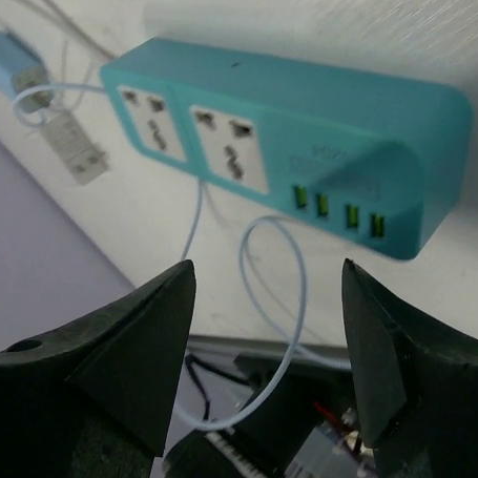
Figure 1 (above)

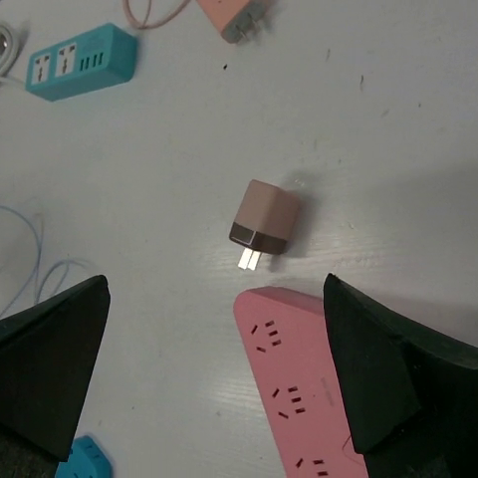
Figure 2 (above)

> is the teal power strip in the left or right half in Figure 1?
right
